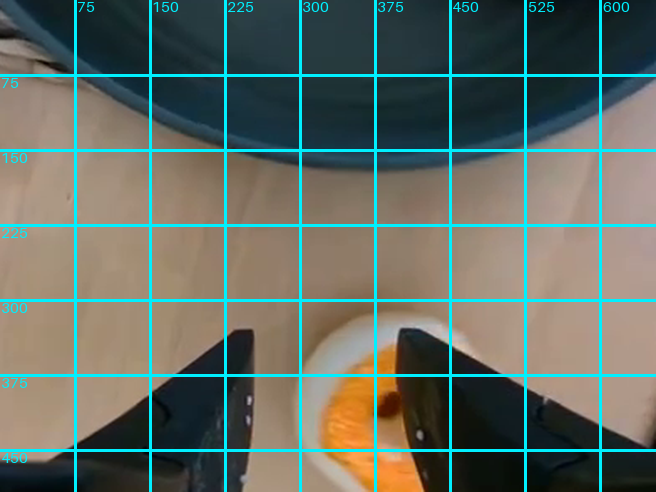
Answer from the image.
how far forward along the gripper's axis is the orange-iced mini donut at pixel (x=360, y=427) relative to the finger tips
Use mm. 22 millimetres
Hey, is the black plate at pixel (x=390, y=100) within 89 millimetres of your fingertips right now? Yep
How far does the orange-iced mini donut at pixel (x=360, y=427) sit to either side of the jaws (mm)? 17 millimetres to the right
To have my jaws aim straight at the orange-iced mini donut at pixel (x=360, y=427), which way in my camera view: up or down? Down
